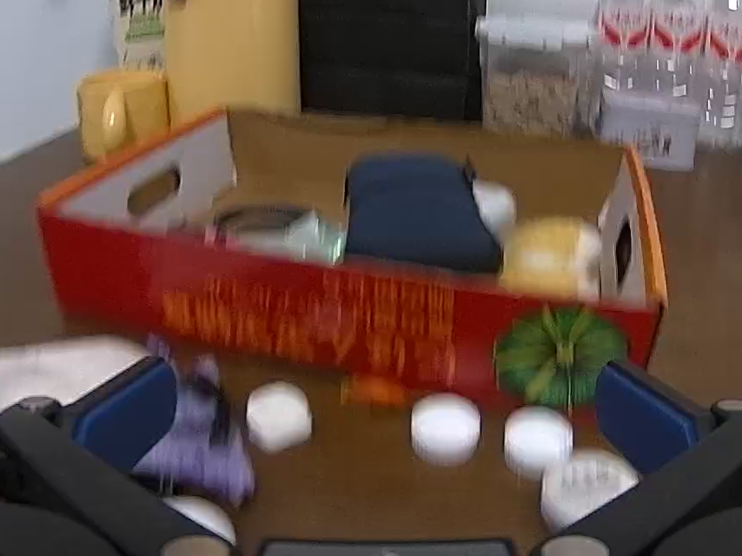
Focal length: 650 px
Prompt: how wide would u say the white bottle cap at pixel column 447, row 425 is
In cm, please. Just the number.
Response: 3.0

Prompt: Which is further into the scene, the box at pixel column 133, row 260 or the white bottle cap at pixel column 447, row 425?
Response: box

